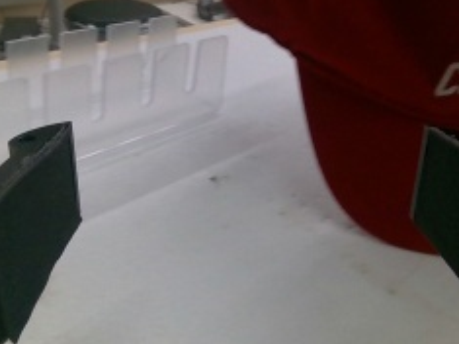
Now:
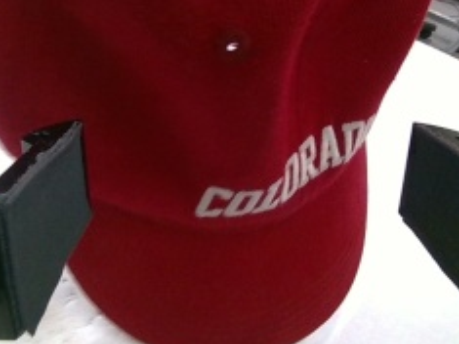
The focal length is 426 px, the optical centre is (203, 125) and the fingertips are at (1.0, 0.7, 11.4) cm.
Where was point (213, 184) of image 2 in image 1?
[455, 61]
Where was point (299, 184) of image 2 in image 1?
out of view
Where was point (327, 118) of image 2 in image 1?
out of view
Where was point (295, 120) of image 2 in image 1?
out of view
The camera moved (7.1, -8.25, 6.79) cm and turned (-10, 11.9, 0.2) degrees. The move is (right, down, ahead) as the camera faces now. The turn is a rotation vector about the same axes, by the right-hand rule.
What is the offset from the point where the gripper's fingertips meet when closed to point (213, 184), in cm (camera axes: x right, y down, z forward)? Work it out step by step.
Same point in image 1: (455, 61)
Lens distortion: small
With the camera's turn undone = (455, 61) rotated by (10, -11.9, -0.2) degrees = (354, -9)
Disparity in y = -9 − 184 = -193 px
Pixels from centre = -9 − 125 = -134 px
Depth = (focal length × move down − pixels from centre × move ahead) / disparity = (426 × (-8.25) − (-134) × 6.79) / (-193) = (-3514.5 − (-909.86)) / (-193) = -2604.64 / (-193) = 13.5 cm
Right of the camera = (x − centre x) × depth / focal length = (213 − 203) × 13.5 / 426 = 0.3 cm
Down from the camera = (y − centre y) × depth / focal length = (184 − 125) × 13.5 / 426 = 1.9 cm
From the fingertips = (right, down, depth) − fingertips = (0.3, 1.9, 13.5) − (1.0, 0.7, 11.4) = (-0.7, 1.2, 2.1) cm
Would closing now pinch that exact spot? no
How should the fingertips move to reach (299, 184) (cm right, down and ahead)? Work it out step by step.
Same point in image 1: out of view, so can't triangulate
Depth by eye ≈ 14.3 cm
Right of the camera = (x − centre x) × depth / focal length = (299 − 203) × 14.3 / 426 = 3.2 cm
Down from the camera = (y − centre y) × depth / focal length = (184 − 125) × 14.3 / 426 = 2.0 cm
From the fingertips = (right, down, depth) − fingertips = (3.2, 2.0, 14.3) − (1.0, 0.7, 11.4) = (2.2, 1.3, 2.9) cm
Would closing now pinch that exact spot? no
